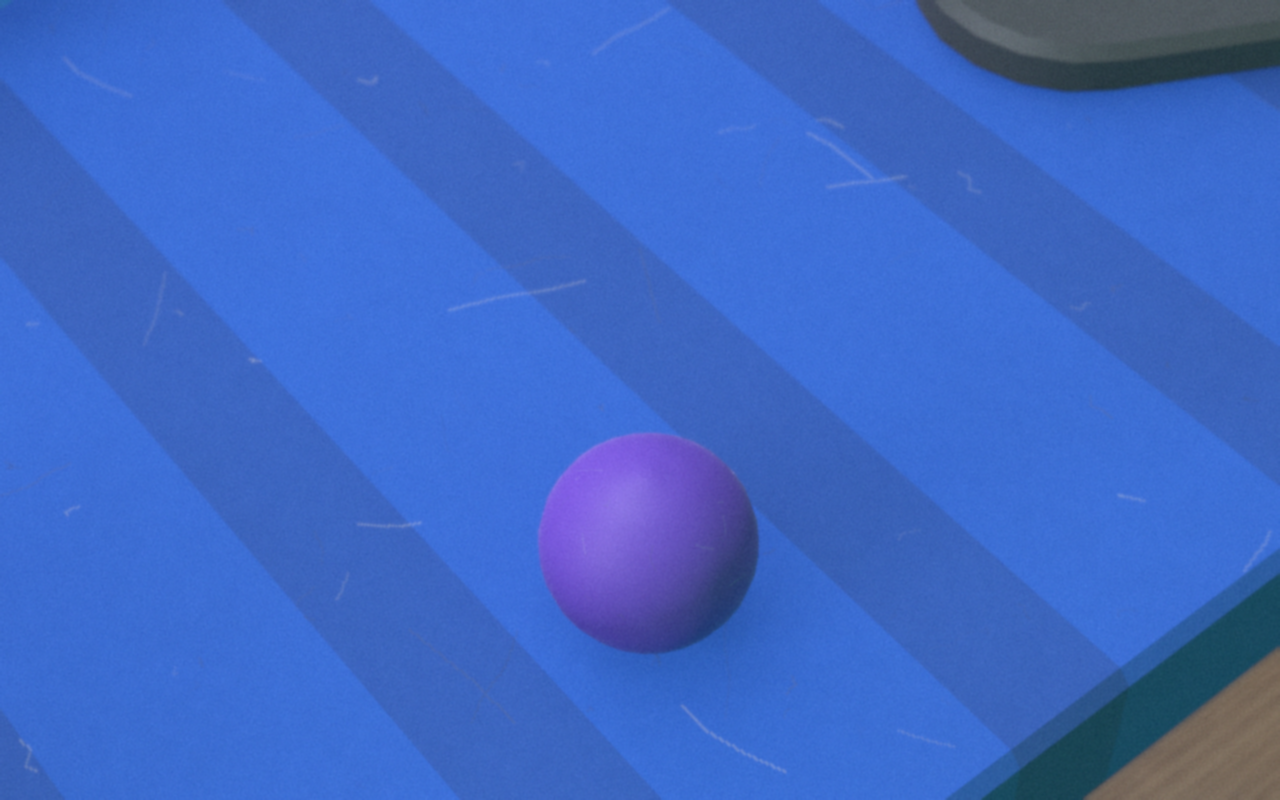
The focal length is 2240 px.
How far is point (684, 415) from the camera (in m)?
0.315
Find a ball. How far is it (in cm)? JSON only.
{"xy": [648, 543], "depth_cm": 27.0}
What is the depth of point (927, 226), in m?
0.338
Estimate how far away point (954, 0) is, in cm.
35.8
